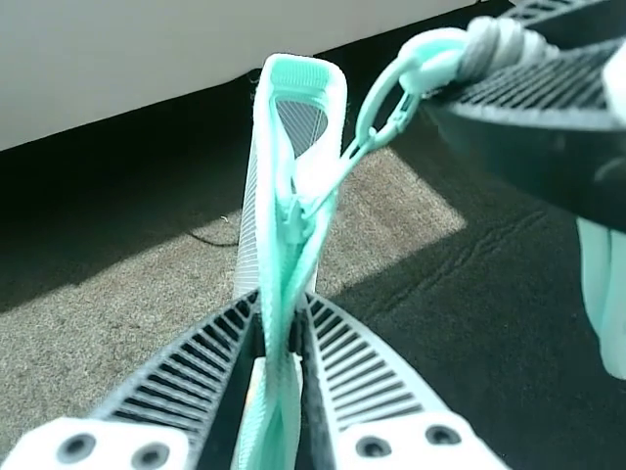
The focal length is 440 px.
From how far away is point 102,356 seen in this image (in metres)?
0.324

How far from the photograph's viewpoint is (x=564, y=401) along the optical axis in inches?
12.02

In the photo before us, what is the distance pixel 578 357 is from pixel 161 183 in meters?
0.381

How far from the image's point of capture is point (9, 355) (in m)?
0.325

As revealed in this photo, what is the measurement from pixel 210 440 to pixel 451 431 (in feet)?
0.140

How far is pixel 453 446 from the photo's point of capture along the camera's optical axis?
0.072m

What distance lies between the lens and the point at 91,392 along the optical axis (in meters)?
0.309

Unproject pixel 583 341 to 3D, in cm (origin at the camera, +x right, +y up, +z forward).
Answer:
(20.2, -7.5, 33.1)

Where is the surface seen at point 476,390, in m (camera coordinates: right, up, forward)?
(0.114, -0.105, 0.310)

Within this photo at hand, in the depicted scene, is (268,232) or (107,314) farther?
(107,314)

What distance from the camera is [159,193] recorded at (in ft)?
1.368

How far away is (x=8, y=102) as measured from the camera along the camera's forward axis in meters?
0.366

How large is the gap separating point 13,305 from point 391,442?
0.374 meters

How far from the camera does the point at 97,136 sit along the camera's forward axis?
1.511 feet

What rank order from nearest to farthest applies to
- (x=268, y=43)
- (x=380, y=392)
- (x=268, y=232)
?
(x=380, y=392) → (x=268, y=232) → (x=268, y=43)

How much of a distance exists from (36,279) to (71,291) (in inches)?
1.35

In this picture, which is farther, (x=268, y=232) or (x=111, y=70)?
(x=111, y=70)
